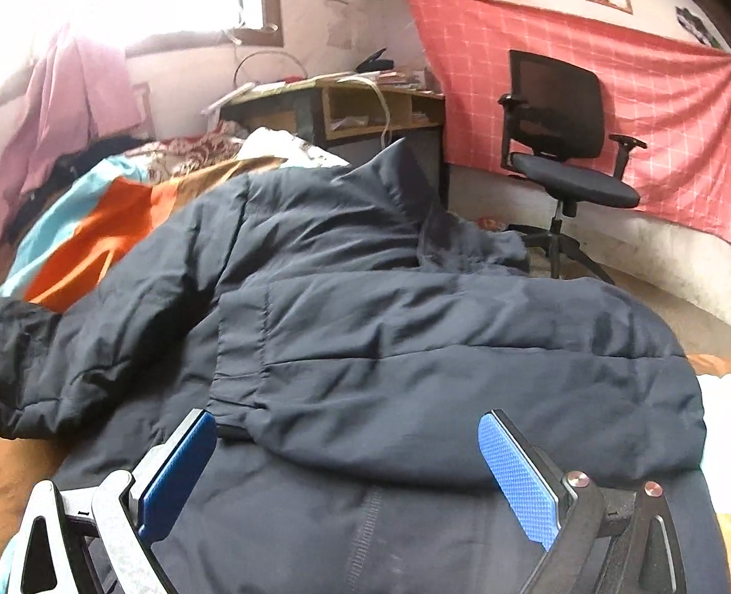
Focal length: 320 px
Q: What depth does the camera see the cluttered wooden desk at (363, 109) at? I need it in centimeters.
A: It's 78 cm away.
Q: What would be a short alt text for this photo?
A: Gripper over a dark jacket in a bedroom
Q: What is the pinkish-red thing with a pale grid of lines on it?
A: a cloth hung on the wall
Q: camera to the black office chair at (568, 135) distance pls
I need it in centimeters.
A: It's roughly 99 cm from the lens.
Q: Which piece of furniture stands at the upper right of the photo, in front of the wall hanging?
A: an office chair
